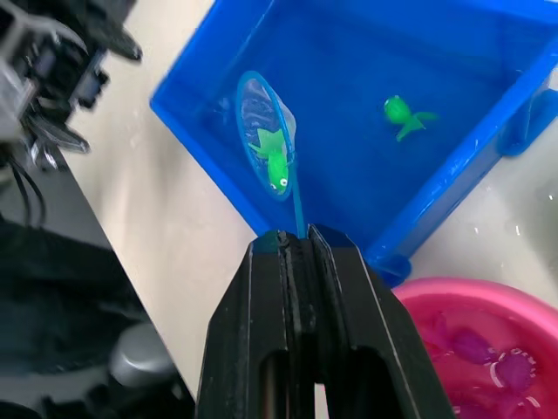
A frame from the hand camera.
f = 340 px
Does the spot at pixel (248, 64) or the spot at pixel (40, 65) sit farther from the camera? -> spot at pixel (248, 64)
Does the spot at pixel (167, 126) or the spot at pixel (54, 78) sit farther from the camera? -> spot at pixel (167, 126)
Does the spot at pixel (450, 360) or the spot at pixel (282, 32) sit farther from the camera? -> spot at pixel (282, 32)
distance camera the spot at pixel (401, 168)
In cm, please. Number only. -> 23.8
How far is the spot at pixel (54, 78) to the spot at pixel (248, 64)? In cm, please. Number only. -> 19.6
